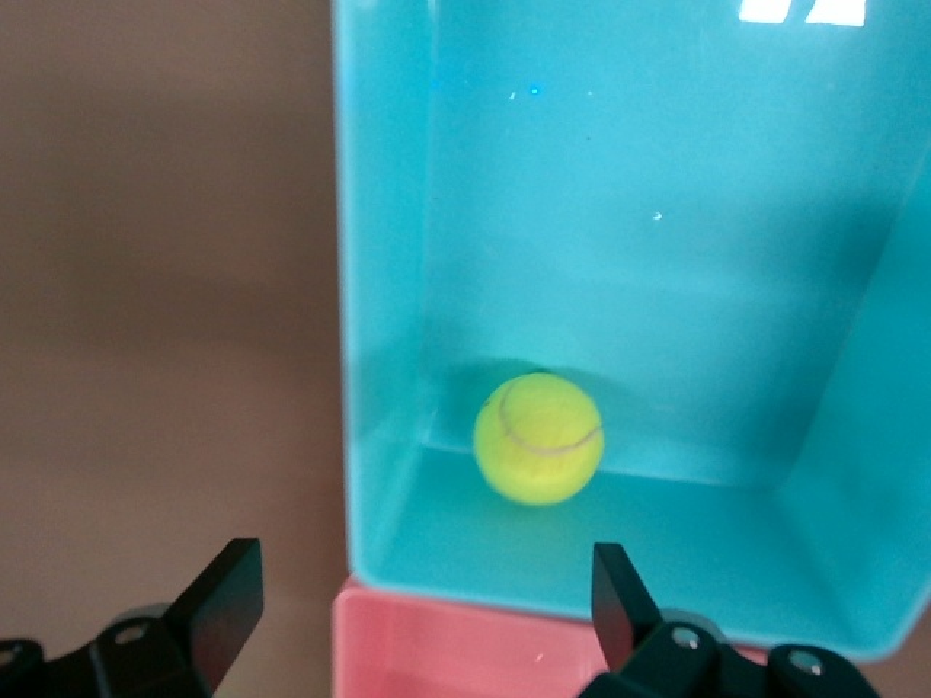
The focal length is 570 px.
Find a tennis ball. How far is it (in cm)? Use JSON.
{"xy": [538, 439], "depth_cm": 28.7}
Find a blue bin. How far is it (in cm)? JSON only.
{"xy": [661, 204], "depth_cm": 25.3}
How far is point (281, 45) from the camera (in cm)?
24.2
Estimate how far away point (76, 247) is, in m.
0.29
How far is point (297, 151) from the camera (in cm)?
26.1
